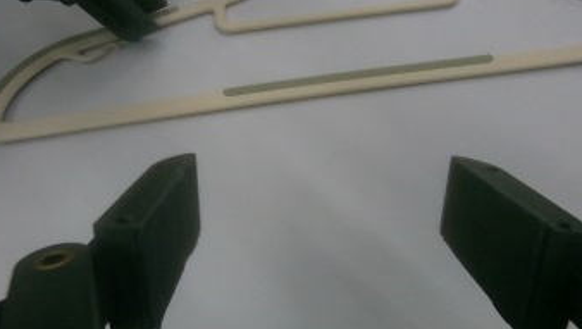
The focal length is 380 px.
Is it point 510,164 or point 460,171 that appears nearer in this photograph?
point 460,171

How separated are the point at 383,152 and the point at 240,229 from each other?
8.0 centimetres

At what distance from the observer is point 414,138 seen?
0.191 metres

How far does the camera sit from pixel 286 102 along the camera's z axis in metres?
0.204

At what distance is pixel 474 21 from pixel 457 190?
17.7 centimetres

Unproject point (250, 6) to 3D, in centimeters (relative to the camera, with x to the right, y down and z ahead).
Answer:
(-2.6, -10.4, 24.1)

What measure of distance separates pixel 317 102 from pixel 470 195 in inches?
4.89

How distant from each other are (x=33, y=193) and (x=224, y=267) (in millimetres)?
105

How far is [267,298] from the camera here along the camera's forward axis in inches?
6.23

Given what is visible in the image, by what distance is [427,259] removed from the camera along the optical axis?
0.535 ft

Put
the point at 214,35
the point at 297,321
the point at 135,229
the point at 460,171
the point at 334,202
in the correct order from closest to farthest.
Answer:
the point at 135,229 < the point at 460,171 < the point at 297,321 < the point at 334,202 < the point at 214,35

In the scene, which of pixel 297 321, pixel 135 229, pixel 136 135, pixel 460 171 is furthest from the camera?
pixel 136 135

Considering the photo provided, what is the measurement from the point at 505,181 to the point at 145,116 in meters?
0.177

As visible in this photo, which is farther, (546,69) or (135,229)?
(546,69)

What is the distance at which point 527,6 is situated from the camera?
0.760ft

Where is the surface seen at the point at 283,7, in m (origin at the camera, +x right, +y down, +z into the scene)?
(-0.005, -0.102, 0.239)

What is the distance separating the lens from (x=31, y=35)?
23.7cm

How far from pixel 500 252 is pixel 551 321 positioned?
0.048 feet

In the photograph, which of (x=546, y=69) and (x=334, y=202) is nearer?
(x=334, y=202)

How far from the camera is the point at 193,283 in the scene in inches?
6.39

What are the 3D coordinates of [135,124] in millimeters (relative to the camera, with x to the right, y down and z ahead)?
(-85, -22, 201)

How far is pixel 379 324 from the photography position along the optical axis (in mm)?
152

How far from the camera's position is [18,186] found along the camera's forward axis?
186 millimetres
